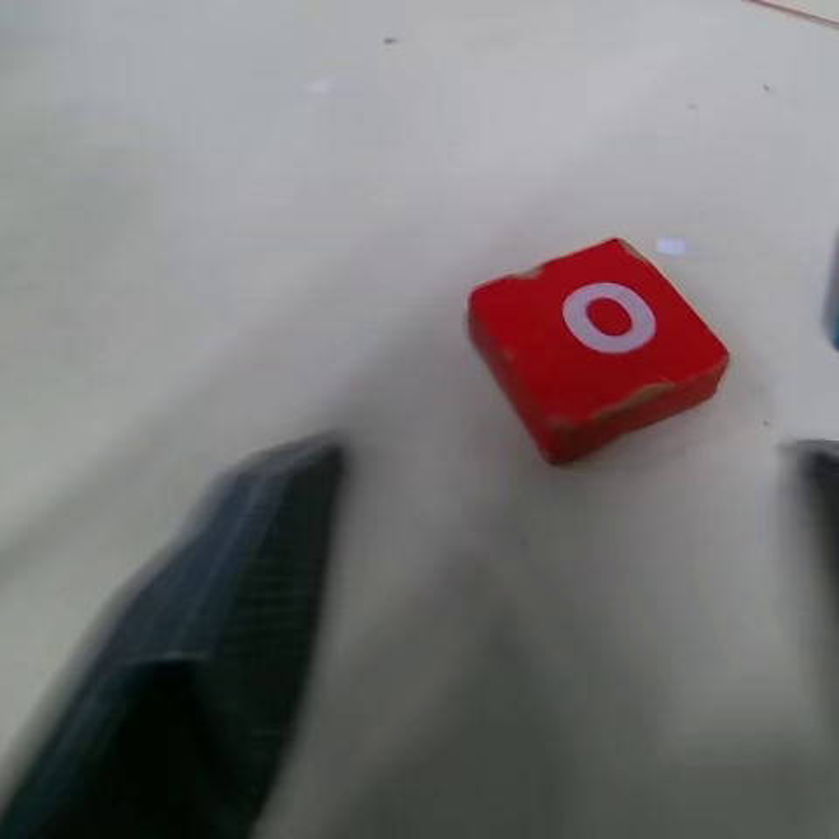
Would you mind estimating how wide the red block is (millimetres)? 33
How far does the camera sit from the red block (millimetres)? 106
